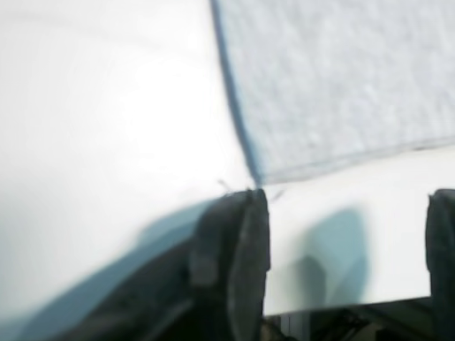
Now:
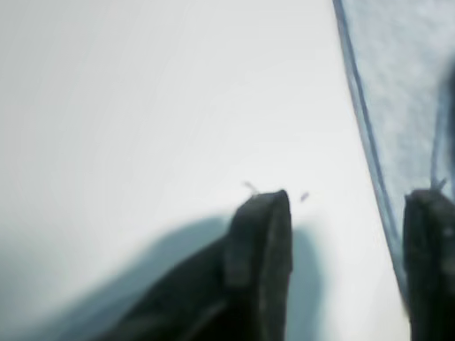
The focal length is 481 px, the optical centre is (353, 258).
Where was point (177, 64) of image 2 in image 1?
out of view
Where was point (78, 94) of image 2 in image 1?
out of view
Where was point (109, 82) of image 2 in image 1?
out of view
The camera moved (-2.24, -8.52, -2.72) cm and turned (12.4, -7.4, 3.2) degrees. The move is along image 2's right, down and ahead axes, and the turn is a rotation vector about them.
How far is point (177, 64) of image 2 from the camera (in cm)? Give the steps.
In image 1: out of view, so can't triangulate
Depth by eye ≈ 14.8 cm
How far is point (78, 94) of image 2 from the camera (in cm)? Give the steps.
In image 1: out of view, so can't triangulate
Depth by eye ≈ 13.7 cm
